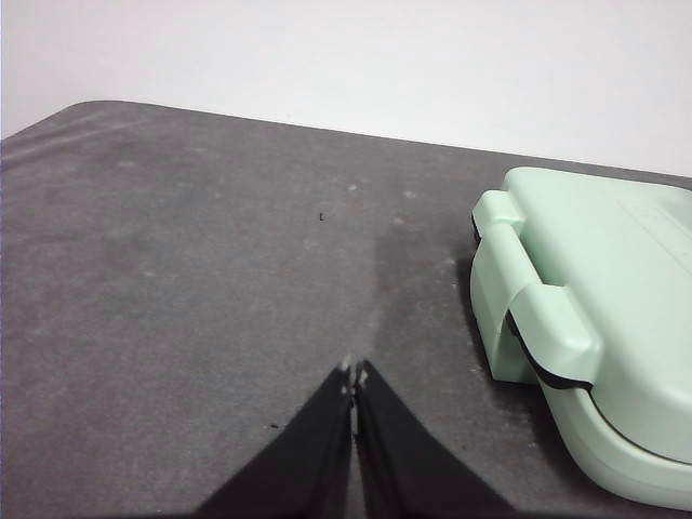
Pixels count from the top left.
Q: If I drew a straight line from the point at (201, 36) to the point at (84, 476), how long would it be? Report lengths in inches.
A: My estimate is 22.5 in.
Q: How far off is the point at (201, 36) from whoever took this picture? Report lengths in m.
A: Its depth is about 0.635 m.
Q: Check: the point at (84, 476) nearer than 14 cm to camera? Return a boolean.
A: false
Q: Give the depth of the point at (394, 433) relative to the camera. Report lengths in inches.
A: That's 3.3 in.
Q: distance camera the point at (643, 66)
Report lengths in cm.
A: The depth is 65.4 cm.
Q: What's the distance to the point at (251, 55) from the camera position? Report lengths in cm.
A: It's roughly 64.8 cm from the lens.
